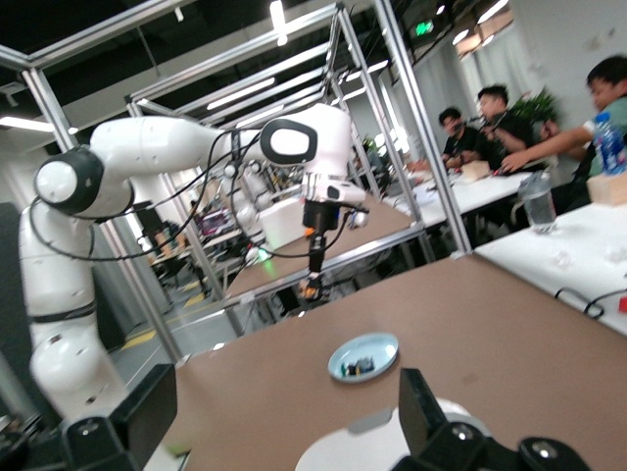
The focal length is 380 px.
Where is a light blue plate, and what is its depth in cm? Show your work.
Location: (379, 345)
Edges: (329, 373), (397, 342)
Span in the image = √((397 - 329)² + (373 - 342)²) = 75 px
True span ≈ 18.7 cm
Distance from the camera = focal length × true span / span in the image = 380 × 18.7 / 75 = 94.7 cm
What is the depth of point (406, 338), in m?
0.99
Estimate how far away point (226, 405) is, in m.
1.01
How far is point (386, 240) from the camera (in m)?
2.07
